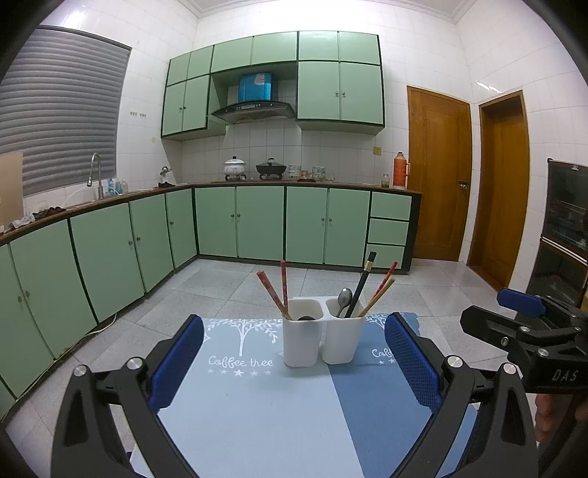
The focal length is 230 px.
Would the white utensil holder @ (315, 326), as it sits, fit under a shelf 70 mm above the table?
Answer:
no
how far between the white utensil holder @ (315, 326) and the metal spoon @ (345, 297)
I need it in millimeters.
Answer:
roughly 97 mm
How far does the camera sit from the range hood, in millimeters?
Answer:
roughly 1822 mm
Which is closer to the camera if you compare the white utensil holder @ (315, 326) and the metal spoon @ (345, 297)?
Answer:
the white utensil holder
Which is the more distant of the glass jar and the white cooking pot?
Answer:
the white cooking pot
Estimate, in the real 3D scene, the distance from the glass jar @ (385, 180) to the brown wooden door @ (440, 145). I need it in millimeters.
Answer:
roughly 1028 mm
